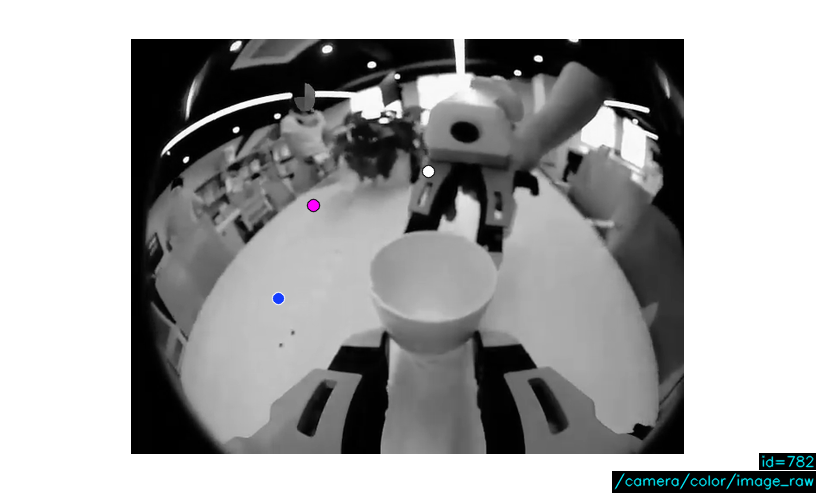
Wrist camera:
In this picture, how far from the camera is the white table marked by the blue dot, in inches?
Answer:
10.5 inches
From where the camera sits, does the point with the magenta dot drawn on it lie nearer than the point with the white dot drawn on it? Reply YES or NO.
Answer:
NO
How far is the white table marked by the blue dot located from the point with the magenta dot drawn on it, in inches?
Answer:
19.5 inches
